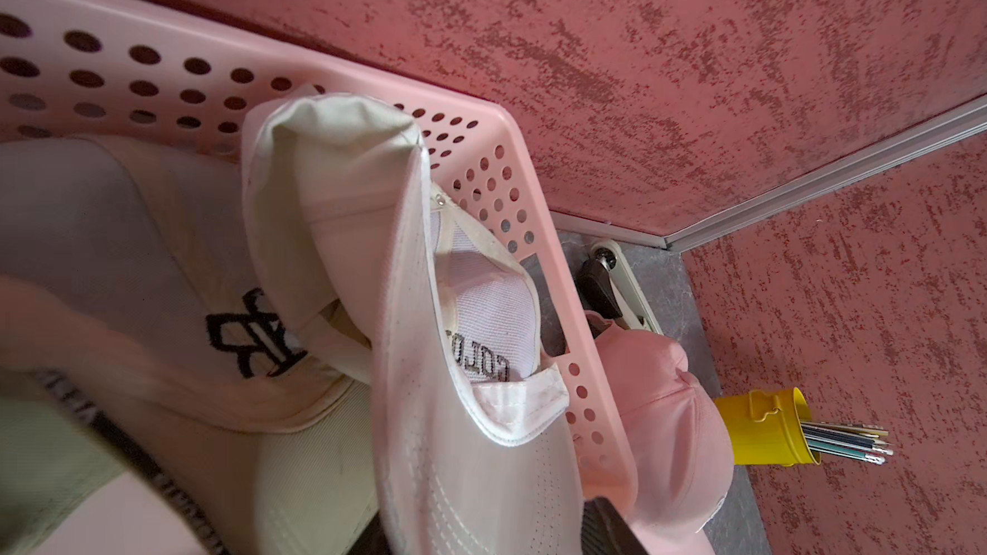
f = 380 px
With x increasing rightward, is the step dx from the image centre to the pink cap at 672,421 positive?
yes
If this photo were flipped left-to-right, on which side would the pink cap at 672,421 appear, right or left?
left
